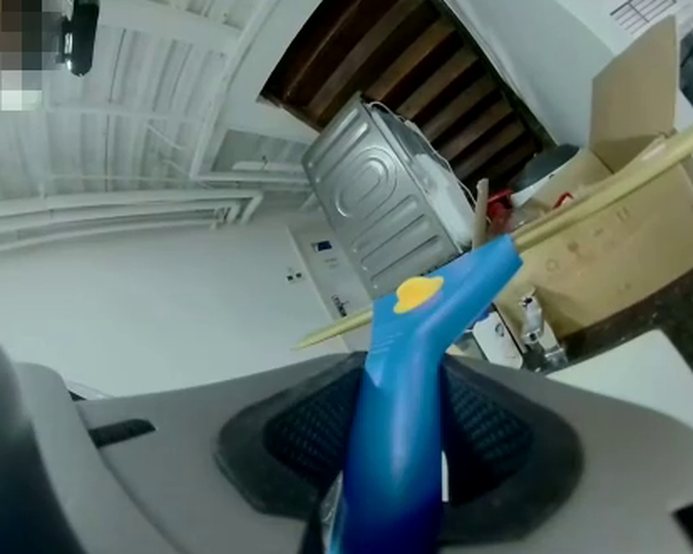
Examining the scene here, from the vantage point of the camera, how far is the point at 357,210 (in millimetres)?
1066

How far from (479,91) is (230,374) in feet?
9.58

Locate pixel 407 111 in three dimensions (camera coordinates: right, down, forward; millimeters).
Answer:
(430, -1251, 1601)

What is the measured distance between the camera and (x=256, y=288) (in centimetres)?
241.0

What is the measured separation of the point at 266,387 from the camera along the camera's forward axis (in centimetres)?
8.1

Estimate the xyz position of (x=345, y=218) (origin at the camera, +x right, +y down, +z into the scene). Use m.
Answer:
(-0.008, -0.262, 1.117)

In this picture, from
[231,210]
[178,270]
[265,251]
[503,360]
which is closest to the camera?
[503,360]

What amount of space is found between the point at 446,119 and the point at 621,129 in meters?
1.57

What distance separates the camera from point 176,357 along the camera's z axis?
177.2 cm

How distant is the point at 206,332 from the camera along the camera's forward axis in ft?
6.50

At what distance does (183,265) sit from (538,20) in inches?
109.72

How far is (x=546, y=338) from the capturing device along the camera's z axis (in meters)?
0.43

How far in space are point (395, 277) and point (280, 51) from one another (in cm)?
143.6

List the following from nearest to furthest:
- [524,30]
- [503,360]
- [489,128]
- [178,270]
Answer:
[503,360] < [524,30] < [489,128] < [178,270]

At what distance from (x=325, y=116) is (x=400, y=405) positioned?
1989mm

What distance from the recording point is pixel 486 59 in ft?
3.77

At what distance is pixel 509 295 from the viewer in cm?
51.4

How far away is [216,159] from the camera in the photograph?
1.97 m

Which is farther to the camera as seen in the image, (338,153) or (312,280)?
(312,280)

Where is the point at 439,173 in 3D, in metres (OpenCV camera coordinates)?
(0.385, -0.434, 0.945)

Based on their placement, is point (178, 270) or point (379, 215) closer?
point (379, 215)

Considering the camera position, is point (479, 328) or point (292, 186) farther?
point (292, 186)

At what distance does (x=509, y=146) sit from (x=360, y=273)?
77.37 inches
